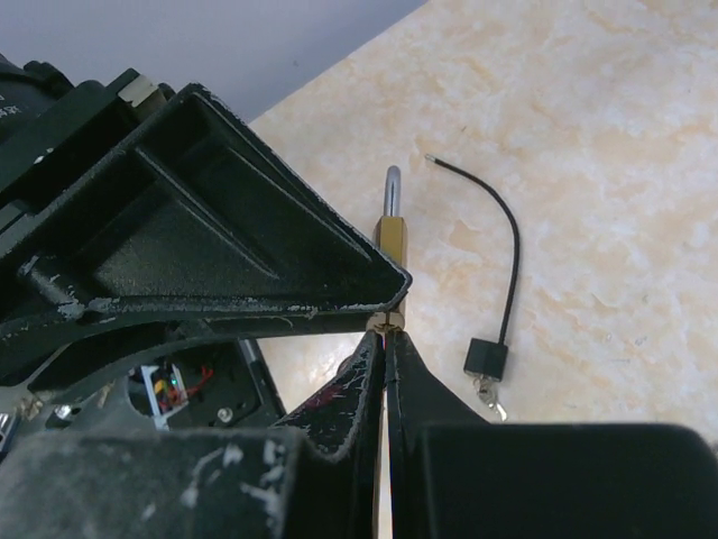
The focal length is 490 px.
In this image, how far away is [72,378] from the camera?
17.0 centimetres

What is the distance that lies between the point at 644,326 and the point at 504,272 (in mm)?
131

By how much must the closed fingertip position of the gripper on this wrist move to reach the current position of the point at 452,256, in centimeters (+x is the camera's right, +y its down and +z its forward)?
(8.6, -3.4, 33.5)

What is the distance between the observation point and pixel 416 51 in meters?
0.611

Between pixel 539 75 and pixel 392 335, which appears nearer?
pixel 392 335

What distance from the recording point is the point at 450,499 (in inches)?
1.31

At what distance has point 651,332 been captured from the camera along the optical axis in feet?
1.274

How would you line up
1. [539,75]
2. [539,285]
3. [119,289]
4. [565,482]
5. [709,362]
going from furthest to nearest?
1. [539,75]
2. [539,285]
3. [709,362]
4. [119,289]
5. [565,482]

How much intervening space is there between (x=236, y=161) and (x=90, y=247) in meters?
0.045

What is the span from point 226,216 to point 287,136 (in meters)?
0.520

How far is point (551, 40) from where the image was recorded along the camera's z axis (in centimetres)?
54.3

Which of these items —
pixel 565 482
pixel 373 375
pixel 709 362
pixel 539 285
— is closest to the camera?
pixel 565 482

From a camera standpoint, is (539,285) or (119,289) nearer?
(119,289)

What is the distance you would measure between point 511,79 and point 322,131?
0.235m

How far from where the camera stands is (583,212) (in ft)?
1.478

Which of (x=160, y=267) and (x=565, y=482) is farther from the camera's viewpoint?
(x=160, y=267)

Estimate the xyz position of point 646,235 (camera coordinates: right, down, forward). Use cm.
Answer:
(26.3, -3.1, 42.0)

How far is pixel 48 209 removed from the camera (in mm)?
122

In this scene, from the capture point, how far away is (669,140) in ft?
1.465

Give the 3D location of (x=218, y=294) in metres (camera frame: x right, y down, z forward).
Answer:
(-0.037, 0.007, 0.134)

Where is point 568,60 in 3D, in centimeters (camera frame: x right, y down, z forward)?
(23.5, -23.5, 52.4)

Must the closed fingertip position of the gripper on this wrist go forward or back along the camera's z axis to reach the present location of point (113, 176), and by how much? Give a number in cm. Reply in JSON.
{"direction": "back", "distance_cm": 2.0}

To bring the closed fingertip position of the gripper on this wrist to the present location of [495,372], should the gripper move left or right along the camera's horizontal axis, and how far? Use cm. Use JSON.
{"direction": "right", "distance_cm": 10.8}

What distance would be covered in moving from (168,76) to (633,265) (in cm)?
57.8

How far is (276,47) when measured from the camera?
25.75 inches

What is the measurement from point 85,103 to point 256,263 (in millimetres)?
62

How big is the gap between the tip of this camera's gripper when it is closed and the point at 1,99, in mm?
133
